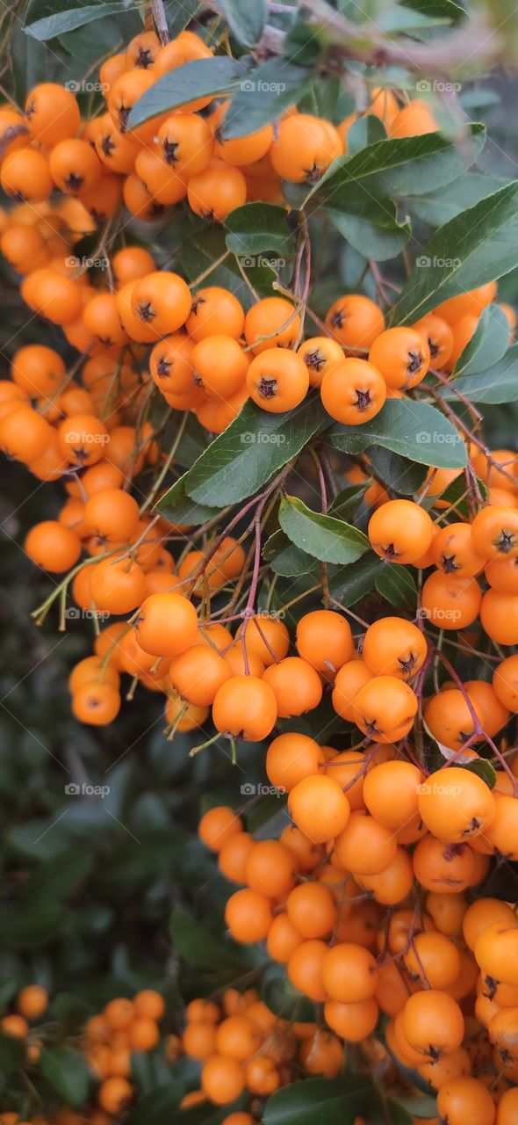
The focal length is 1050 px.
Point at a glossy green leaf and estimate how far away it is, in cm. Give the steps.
Position in the image: (248, 453)
Endpoints: (172, 502), (320, 406)
Size in the image = √((320 - 172)² + (502 - 406)²) = 176 px
Physical size ≈ 2.1 cm
Depth = focal length × physical size / size in the image = 1050 × 2.1 / 176 = 12.5 cm
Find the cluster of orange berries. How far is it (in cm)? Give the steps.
Position in the image: (120, 1044)
Endpoints: (100, 1107), (144, 989)
Size in the image = √((144 - 100)² + (1107 - 989)²) = 126 px
Physical size ≈ 2.2 cm
Depth = focal length × physical size / size in the image = 1050 × 2.2 / 126 = 18.3 cm
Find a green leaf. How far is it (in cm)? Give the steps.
Position in the image: (393, 170)
Endpoints: (290, 197), (481, 145)
Size in the image = √((481 - 290)² + (197 - 145)²) = 198 px
Physical size ≈ 2.5 cm
Depth = focal length × physical size / size in the image = 1050 × 2.5 / 198 = 13.3 cm
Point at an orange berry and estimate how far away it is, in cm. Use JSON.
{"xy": [320, 808], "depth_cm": 11.7}
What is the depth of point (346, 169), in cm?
13.2
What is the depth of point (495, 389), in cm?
14.2
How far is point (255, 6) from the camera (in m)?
0.118
